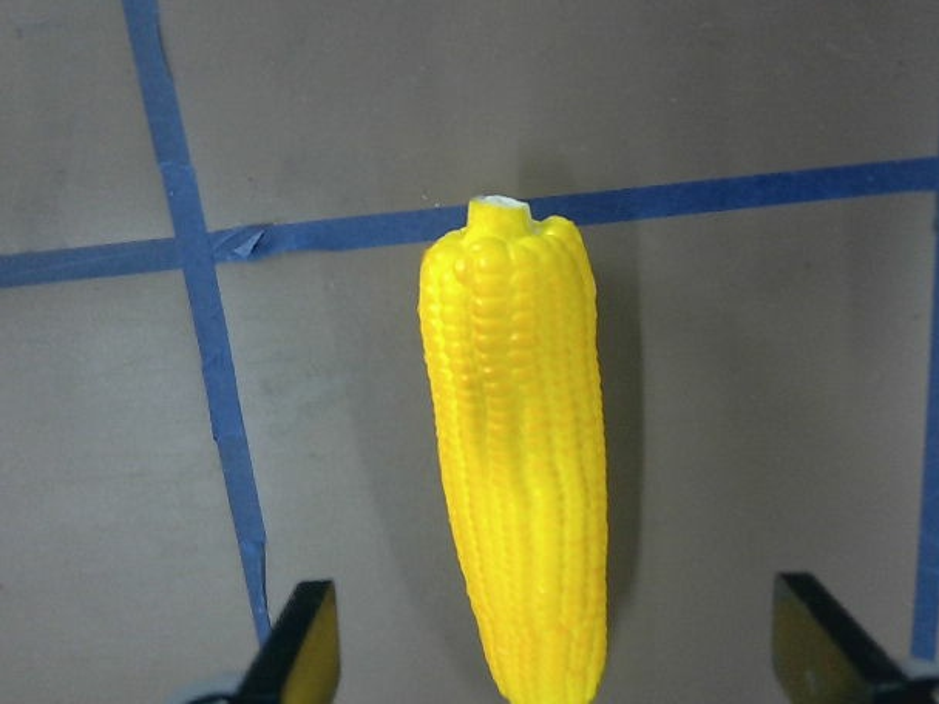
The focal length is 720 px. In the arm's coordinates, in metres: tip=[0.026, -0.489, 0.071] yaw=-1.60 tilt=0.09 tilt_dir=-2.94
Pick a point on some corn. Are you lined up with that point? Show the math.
Corn: at (505, 286)
Spot straight below the gripper: (539, 522)
Offset right in the picture ≈ -0.008 m
Offset up in the picture ≈ 0.066 m
Picture right, in the arm's axes = (cos(yaw), sin(yaw)) = (cos(-1.60), sin(-1.60)) = (-0.029, -1.000)
Picture up, in the arm's axes = (-sin(yaw), cos(yaw)) = (1.000, -0.029)
Move = offset right × picture right + offset up × picture up = -0.008 × (-0.029, -1.000) + 0.066 × (1.000, -0.029) = (0.066, 0.006) m
Target = tip + move = (0.026, -0.489) + (0.066, 0.006) = (0.092, -0.483) m
Length of the move = √(0.066² + 0.006²) = 0.066 m
Lined up (within 0.02 m)? 0.066 ≥ 0.02, so no
